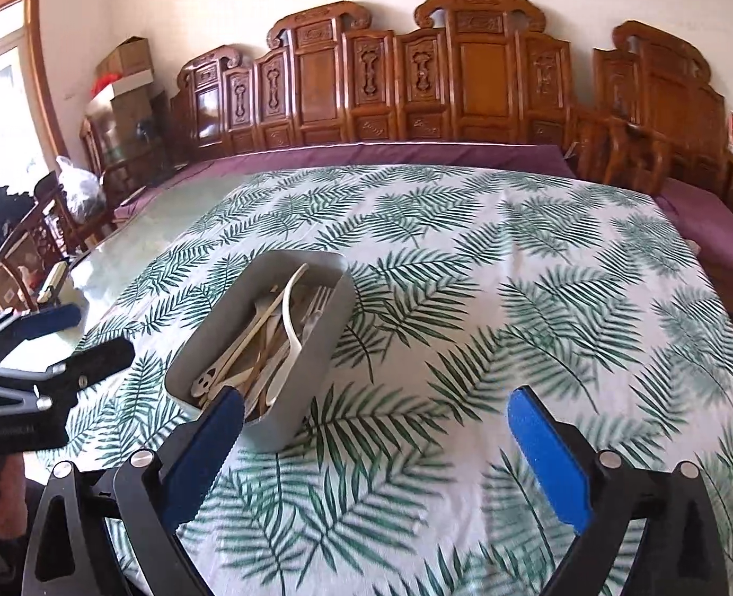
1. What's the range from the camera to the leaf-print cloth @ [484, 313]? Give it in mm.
Approximately 321 mm.
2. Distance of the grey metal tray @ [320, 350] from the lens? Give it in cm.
28.2 cm.
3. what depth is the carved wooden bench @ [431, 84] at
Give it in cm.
Roughly 105.3 cm.
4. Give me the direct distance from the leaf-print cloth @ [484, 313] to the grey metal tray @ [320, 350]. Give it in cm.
Straight line: 16.9 cm.
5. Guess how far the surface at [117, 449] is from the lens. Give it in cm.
The surface at [117, 449] sits about 24.2 cm away.
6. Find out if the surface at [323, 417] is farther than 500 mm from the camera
No
